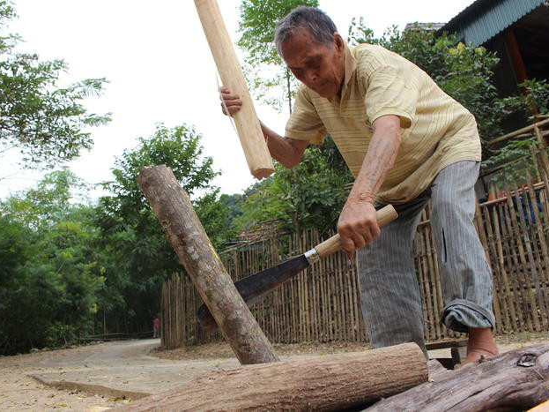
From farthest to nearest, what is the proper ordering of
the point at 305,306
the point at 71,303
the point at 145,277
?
the point at 71,303
the point at 145,277
the point at 305,306

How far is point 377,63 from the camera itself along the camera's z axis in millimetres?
2187

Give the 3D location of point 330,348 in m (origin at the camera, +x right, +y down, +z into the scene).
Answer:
(0.88, 2.22, 7.55)

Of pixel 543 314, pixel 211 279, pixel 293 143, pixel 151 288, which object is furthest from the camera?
pixel 151 288

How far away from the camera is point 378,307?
248 centimetres

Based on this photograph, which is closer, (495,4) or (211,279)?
(211,279)

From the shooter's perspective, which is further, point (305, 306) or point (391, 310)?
point (305, 306)

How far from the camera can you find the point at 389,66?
2169 mm

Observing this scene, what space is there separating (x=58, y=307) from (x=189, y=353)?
27.3ft

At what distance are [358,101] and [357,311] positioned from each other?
5.70 metres

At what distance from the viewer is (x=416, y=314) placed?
2.44m

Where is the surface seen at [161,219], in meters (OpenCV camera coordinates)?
(-0.60, 0.07, 2.55)

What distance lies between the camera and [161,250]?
40.8ft

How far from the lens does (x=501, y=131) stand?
30.1 feet

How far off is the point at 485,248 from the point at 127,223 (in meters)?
9.10

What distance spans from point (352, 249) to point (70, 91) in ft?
32.9

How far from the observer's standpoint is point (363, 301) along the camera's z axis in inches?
101

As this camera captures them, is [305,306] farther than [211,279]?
Yes

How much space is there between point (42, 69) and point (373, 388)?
10111mm

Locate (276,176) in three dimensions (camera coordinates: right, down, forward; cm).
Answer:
(4, -63, 1011)

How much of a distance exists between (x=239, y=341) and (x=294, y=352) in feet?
18.6

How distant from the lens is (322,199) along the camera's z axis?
28.4 ft

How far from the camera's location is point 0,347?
14845mm
